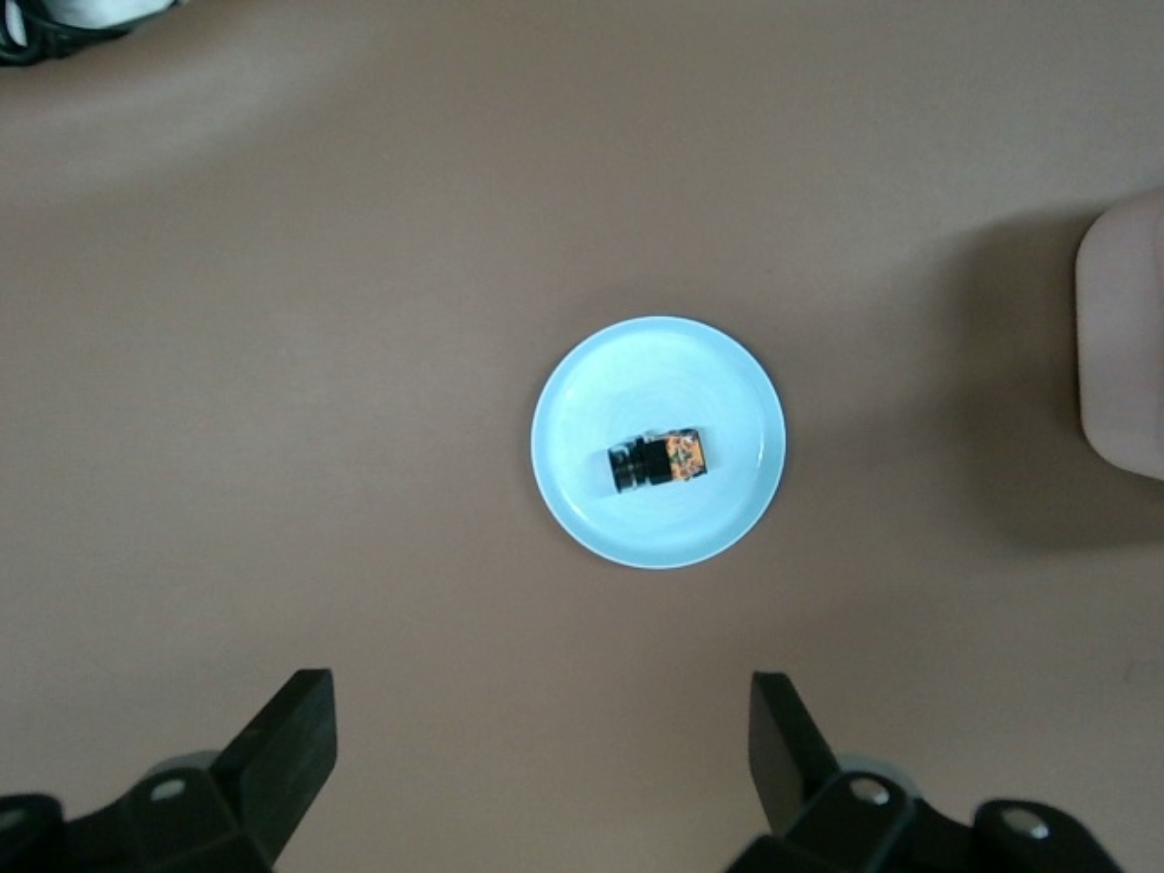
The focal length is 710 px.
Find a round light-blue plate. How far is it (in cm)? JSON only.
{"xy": [657, 373], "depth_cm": 52.1}
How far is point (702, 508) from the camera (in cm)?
53.2
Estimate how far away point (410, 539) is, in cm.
54.7
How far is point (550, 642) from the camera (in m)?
0.55
